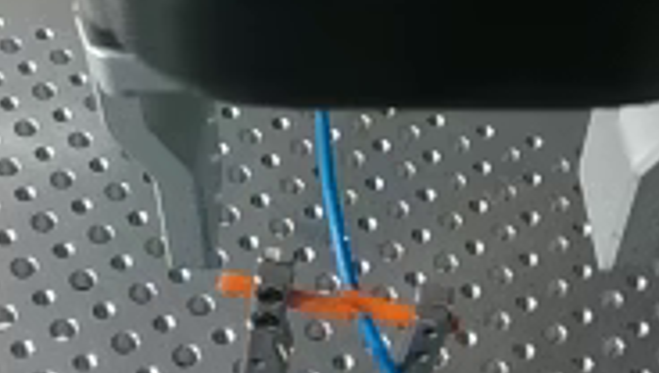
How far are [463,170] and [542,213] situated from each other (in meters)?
0.034

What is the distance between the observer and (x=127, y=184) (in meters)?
0.391

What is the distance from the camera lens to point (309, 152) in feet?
1.354

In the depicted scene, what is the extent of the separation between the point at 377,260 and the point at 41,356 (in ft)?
0.390

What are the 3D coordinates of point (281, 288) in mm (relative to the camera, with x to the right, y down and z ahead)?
(-8, 17, 176)

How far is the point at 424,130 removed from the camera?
0.428m

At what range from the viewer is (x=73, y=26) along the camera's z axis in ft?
1.437

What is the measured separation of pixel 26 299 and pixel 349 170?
12.7 cm

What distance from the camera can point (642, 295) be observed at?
1.280ft

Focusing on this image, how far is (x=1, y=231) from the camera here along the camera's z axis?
1.213 ft

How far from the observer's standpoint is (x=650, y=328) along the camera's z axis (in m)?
0.382

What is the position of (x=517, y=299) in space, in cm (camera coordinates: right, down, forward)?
(6.6, 4.0, 38.3)

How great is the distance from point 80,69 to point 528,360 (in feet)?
0.665

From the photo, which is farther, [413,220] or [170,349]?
[413,220]

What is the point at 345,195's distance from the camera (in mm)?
402

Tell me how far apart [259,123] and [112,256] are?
83 millimetres

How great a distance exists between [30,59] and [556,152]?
0.210 m

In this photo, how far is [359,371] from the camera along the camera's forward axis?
1.161 feet

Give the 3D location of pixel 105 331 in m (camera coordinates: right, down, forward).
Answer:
(-0.072, 0.047, 0.350)
